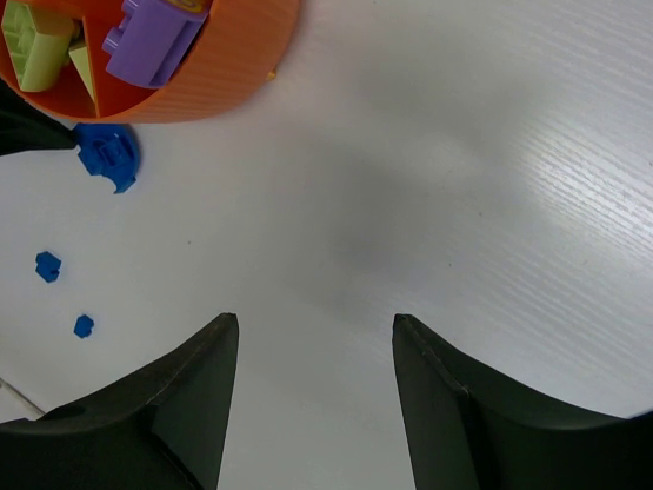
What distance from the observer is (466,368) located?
3.77 inches

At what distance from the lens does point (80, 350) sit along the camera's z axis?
37.2 centimetres

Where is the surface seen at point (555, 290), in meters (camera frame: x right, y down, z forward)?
(0.120, 0.024, 0.241)

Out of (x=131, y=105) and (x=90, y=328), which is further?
(x=90, y=328)

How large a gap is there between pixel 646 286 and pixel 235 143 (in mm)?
236

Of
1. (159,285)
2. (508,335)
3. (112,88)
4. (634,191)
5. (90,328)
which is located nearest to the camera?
(112,88)

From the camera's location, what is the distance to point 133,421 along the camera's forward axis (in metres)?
0.068

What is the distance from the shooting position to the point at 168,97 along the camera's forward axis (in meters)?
0.190

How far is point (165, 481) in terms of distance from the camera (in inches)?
3.07

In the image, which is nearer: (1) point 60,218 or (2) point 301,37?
(2) point 301,37

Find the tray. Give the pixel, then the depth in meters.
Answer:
(238, 57), 0.201 meters

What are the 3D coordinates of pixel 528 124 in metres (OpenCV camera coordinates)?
(0.100, -0.059, 0.229)

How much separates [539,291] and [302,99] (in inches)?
6.57

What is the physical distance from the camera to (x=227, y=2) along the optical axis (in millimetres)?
172

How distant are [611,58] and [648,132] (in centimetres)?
3.8

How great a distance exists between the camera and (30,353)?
15.52 inches

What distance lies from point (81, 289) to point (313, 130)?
0.228 m

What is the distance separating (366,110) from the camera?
254 mm
